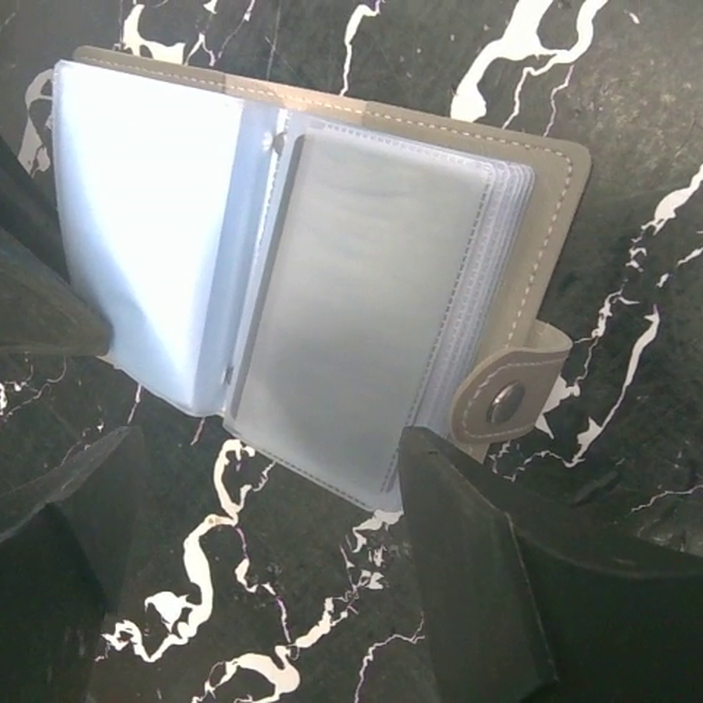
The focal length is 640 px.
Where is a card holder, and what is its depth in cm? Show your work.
Pixel: (300, 249)
Edge pixels: (260, 448), (335, 100)
Apparent size = √((335 − 260)² + (448 − 100)²) = 356 px
True size ≈ 9.9 cm
Depth = focal length × true size ÷ apparent size = 640 × 9.9 ÷ 356 = 17.8 cm
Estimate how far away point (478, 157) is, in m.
0.13
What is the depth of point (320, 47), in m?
0.17
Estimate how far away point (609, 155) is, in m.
0.14
